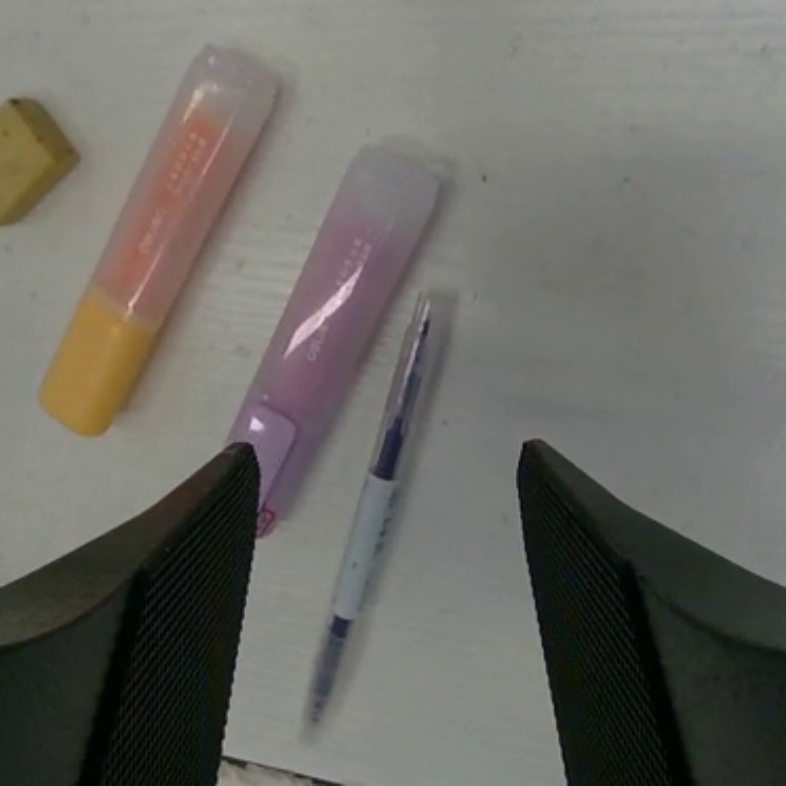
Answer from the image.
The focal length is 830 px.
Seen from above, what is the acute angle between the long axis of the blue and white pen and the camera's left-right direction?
75 deg
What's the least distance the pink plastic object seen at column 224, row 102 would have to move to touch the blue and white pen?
0.056m
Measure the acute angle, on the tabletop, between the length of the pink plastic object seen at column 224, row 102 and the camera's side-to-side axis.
61 deg
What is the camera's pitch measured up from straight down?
25 deg
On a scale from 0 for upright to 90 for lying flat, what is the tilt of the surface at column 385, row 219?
72 deg
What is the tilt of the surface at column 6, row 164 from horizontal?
1 deg
